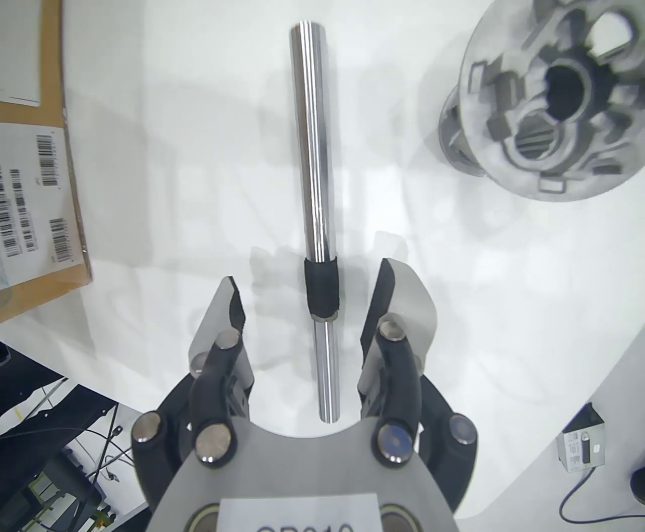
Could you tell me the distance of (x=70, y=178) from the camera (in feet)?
0.577

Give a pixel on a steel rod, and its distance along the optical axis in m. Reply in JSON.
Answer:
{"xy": [315, 151], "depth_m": 0.118}

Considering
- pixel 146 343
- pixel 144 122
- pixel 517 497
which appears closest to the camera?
pixel 144 122

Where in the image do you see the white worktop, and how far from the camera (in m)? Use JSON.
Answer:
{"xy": [191, 166], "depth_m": 0.147}

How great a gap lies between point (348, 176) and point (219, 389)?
0.358ft

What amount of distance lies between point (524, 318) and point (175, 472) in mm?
167

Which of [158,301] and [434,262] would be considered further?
[158,301]

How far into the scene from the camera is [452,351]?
0.476 feet

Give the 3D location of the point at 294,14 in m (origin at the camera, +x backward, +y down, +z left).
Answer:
(-0.108, -0.117, 0.010)

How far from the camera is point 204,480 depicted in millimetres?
59

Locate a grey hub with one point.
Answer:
(544, 101)

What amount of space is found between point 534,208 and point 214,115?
0.564 ft

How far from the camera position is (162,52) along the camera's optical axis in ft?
0.419

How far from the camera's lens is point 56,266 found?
0.185m

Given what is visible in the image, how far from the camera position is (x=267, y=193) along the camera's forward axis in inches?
5.59

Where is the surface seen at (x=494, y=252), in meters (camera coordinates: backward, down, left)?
(-0.122, -0.005, -0.091)

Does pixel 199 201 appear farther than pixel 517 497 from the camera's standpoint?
No

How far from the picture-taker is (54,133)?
0.158 m

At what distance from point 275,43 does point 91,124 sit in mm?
136

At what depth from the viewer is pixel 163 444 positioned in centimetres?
6.5
